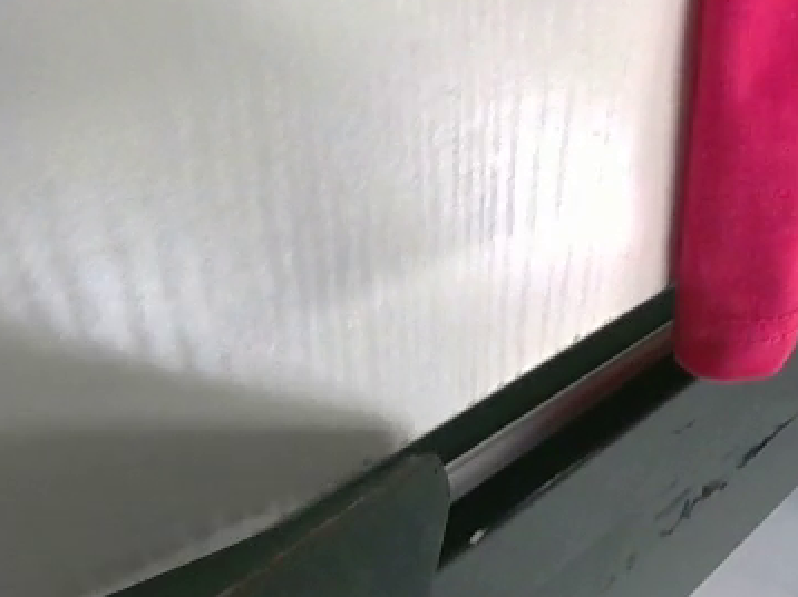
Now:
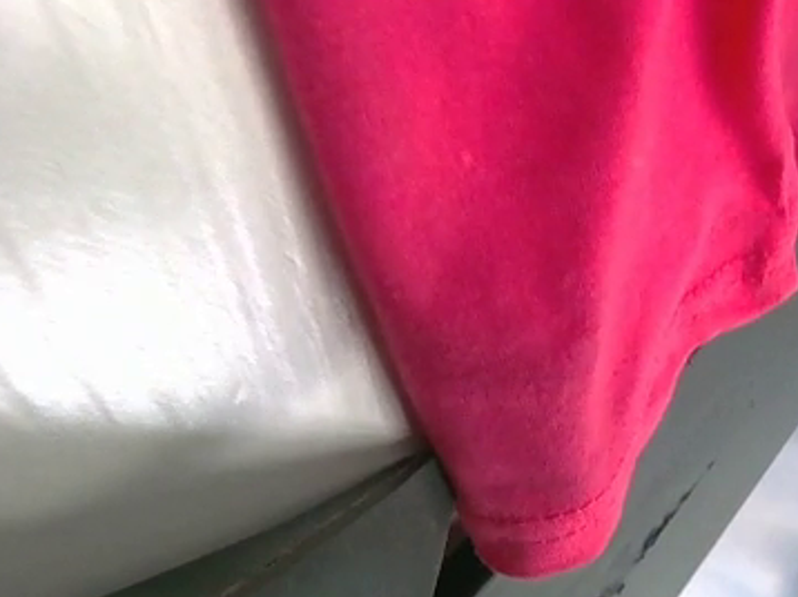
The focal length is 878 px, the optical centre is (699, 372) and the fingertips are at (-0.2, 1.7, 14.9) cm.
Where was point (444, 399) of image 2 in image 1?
[717, 190]
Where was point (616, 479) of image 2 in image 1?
out of view
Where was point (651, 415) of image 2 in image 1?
out of view
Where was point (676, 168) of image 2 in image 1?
out of view
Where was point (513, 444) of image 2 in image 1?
[750, 241]
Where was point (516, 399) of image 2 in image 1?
[767, 199]
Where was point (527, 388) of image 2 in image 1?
[778, 191]
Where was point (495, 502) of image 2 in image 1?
[720, 296]
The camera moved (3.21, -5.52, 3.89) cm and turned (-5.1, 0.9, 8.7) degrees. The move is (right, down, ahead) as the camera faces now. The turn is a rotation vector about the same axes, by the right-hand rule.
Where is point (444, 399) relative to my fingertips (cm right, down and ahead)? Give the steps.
Match in image 1: (717, 190)
Lens distortion: small
With the camera's turn undone = (717, 190) rotated by (5.1, -0.9, -8.7) degrees = (669, 107)
Shift in y = 107 - 399 = -292 px
Pixels from centre = 107 - 372 = -265 px
Depth = (focal length * move down - pixels from centre * move ahead) / shift = (878 * (-5.52) - (-265) * 3.89) / (-292) = (-4846.56 - (-1030.85)) / (-292) = -3815.71 / (-292) = 13.1 cm
Right of the camera = (x - centre x) * depth / focal length = (444 - 699) * 13.1 / 878 = -3.8 cm
Down from the camera = (y - centre y) * depth / focal length = (399 - 372) * 13.1 / 878 = 0.4 cm
From the fingertips = (right, down, depth) - fingertips = (-3.8, 0.4, 13.1) - (-0.2, 1.7, 14.9) = (-3.6, -1.3, -1.8) cm
Between the fingers? no
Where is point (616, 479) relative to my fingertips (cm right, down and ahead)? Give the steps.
Match in image 1: out of view, so can't triangulate
Depth ~ 16.5 cm
Right of the camera = (x - centre x) * depth / focal length = (616 - 699) * 16.5 / 878 = -1.6 cm
Down from the camera = (y - centre y) * depth / focal length = (479 - 372) * 16.5 / 878 = 2.0 cm
From the fingertips = (right, down, depth) - fingertips = (-1.6, 2.0, 16.5) - (-0.2, 1.7, 14.9) = (-1.4, 0.3, 1.6) cm
Between the fingers? maybe
